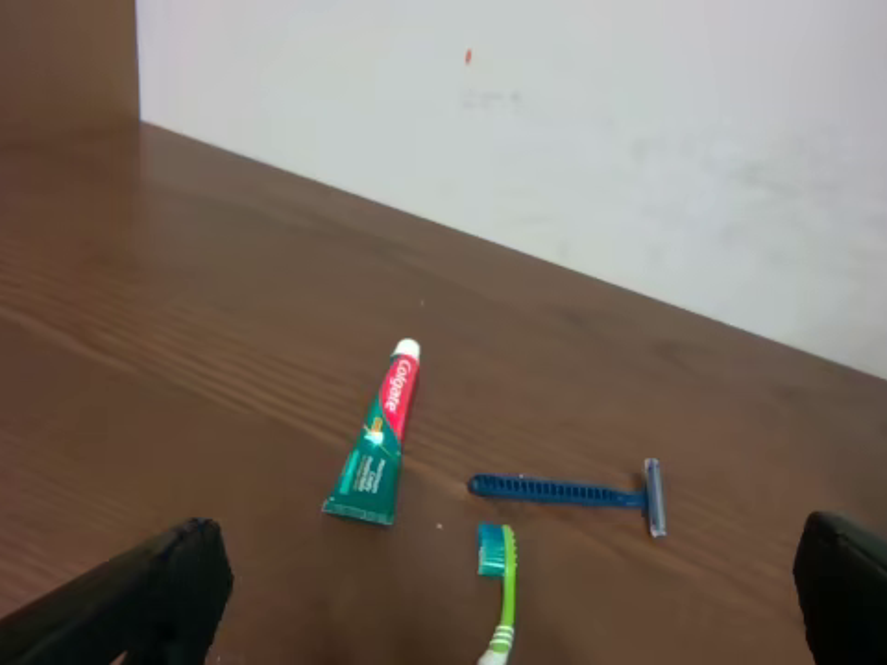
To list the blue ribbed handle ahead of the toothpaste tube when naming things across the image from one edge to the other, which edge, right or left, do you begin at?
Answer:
right
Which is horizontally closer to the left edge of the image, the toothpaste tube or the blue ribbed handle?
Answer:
the toothpaste tube
